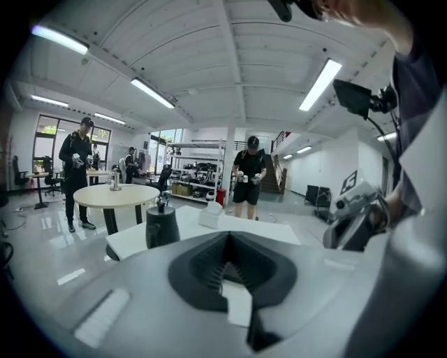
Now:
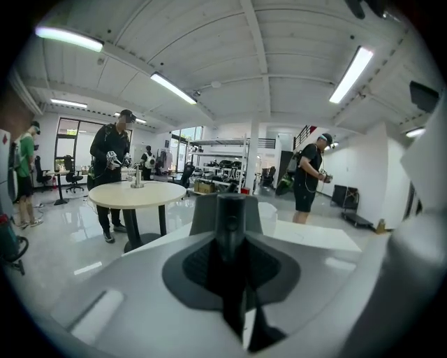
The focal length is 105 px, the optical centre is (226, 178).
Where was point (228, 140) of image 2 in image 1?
[205, 144]
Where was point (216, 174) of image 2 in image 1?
[194, 176]
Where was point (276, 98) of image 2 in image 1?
[251, 105]
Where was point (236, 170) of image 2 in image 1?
[212, 172]
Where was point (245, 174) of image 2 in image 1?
[221, 176]
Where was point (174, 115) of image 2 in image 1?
[153, 117]
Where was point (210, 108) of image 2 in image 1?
[188, 111]
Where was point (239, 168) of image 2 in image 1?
[214, 170]
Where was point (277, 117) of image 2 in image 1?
[251, 122]
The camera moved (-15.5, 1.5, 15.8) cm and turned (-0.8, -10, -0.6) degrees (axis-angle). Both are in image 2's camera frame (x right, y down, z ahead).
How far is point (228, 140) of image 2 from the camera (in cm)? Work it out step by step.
In image 1: (205, 144)
Lens distortion: small
Corrected for the turn = (205, 144) rotated by (0.8, 10, 0.6) degrees = (224, 143)
Disparity in x = 224 − 228 = -4 px, too small to triangulate
Depth by eye ≈ 303.1 cm
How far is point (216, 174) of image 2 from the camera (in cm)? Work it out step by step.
In image 1: (194, 176)
Lens distortion: small
Corrected for the turn = (194, 176) rotated by (0.8, 10, 0.6) degrees = (213, 174)
Disparity in x = 213 − 216 = -3 px, too small to triangulate
Depth by eye ≈ 334.8 cm
